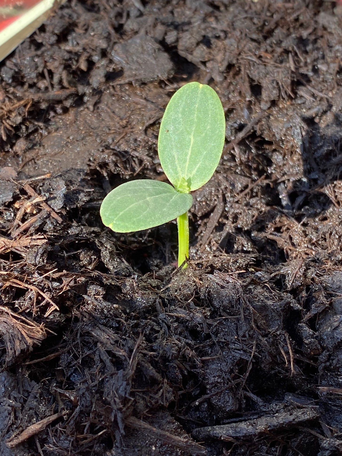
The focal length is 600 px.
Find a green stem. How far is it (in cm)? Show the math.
Pixel: (183, 239)
Edges: (183, 214), (183, 268)
Apparent span = 268 - 214 = 54 px
Real span ≈ 2.0 cm
Depth = focal length * real span / apparent span = 600 * 2.0 / 54 = 22.2 cm
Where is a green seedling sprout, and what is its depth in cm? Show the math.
Pixel: (178, 164)
Edges: (138, 230), (215, 91)
Apparent span = sqrt((215 - 138)^2 + (230 - 91)^2) = 159 px
Real span ≈ 5.3 cm
Depth = focal length * real span / apparent span = 600 * 5.3 / 159 = 20.0 cm
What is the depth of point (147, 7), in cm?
28.5
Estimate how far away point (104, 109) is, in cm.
25.4
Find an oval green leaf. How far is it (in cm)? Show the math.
Pixel: (191, 137)
Edges: (184, 190), (199, 84)
Apparent span = sqrt((199 - 184)^2 + (190 - 84)^2) = 107 px
Real span ≈ 3.7 cm
Depth = focal length * real span / apparent span = 600 * 3.7 / 107 = 20.7 cm
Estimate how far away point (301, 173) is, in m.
0.236
